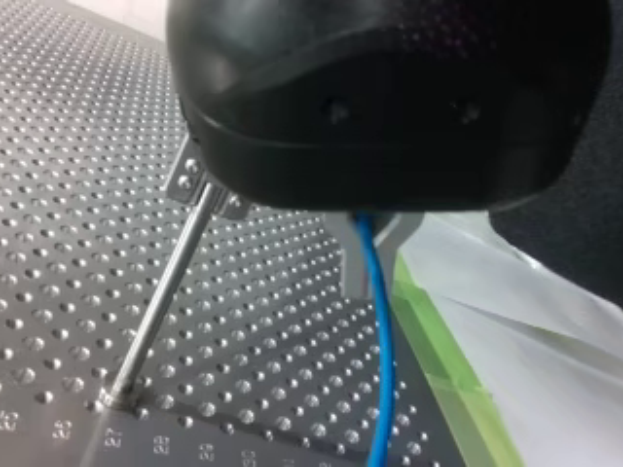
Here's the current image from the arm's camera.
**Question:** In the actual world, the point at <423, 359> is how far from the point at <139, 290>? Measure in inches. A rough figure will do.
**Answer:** ~8 in

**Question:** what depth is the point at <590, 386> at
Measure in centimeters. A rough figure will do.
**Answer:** It's about 51 cm away.

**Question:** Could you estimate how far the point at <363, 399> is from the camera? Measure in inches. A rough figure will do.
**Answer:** It's about 13 in away.

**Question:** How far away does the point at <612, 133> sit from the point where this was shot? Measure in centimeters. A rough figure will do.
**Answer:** It's roughly 77 cm from the lens.

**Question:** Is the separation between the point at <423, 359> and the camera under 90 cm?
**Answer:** Yes

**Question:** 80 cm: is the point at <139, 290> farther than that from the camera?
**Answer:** No

